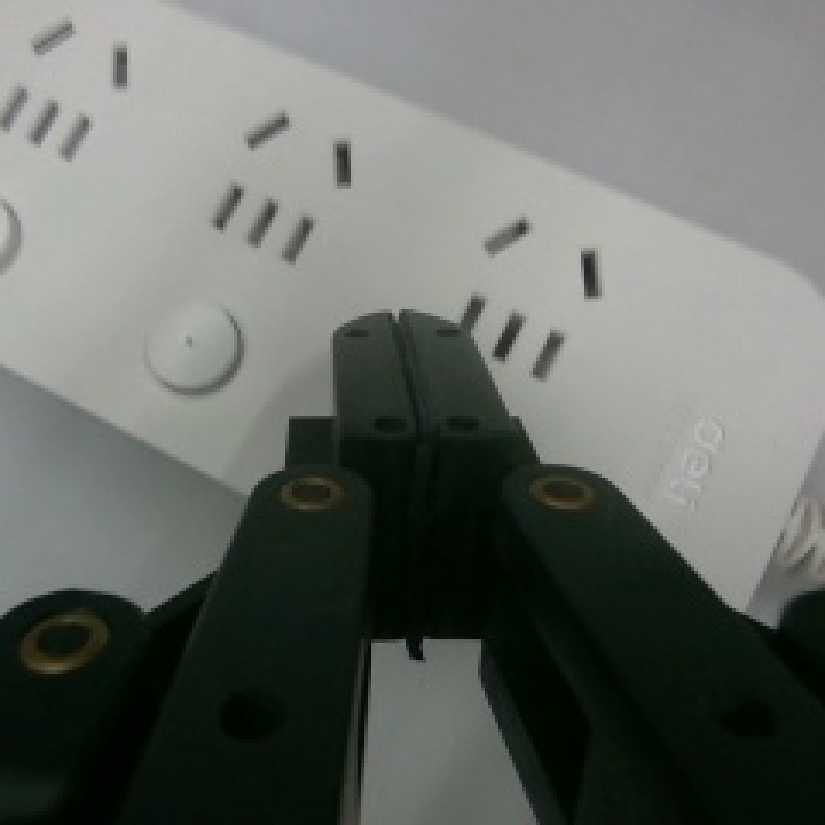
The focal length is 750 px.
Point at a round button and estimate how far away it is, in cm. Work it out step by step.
Pixel: (194, 345)
Edge pixels: (163, 383), (228, 317)
Size in pixels = sqrt((228 - 163)^2 + (383 - 317)^2) = 93 px
True size: about 1.4 cm
Depth = focal length * true size / size in pixels = 750 * 1.4 / 93 = 11.3 cm
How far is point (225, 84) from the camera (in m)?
0.12
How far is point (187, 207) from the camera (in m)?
0.12
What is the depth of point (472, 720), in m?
0.13
